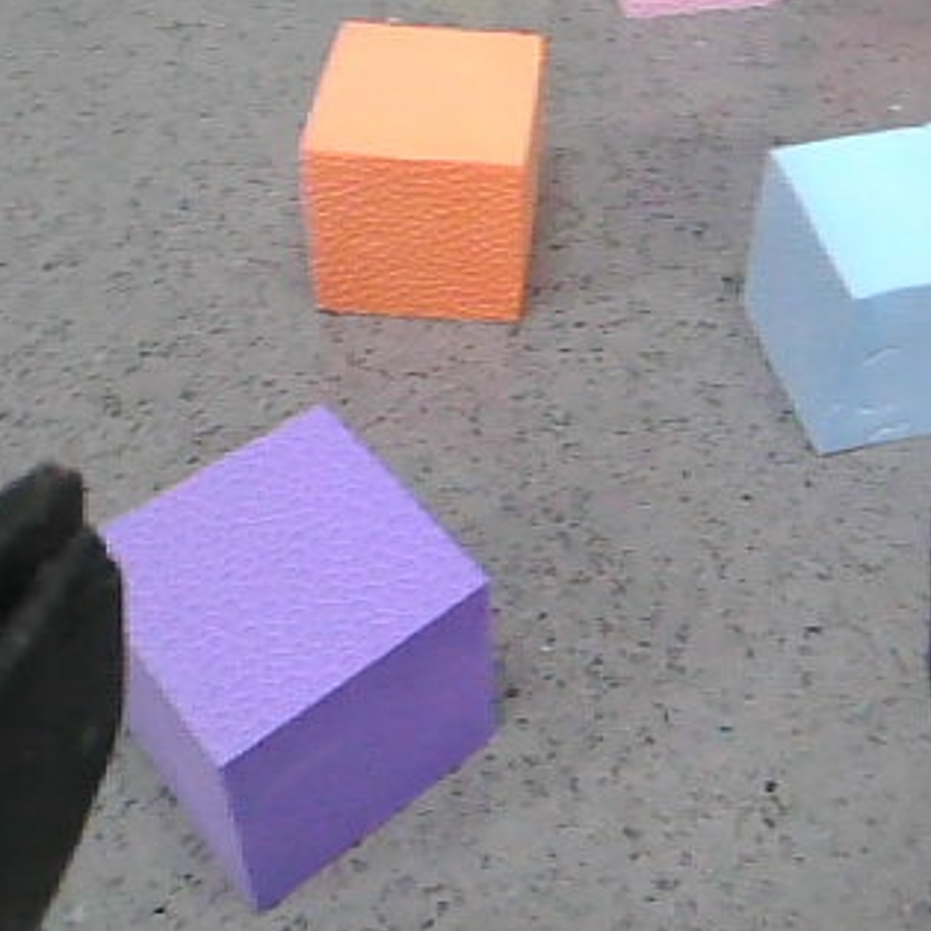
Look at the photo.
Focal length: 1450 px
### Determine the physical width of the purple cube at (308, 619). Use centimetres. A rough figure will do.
8 centimetres.

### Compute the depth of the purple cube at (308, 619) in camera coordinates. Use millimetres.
274 millimetres.

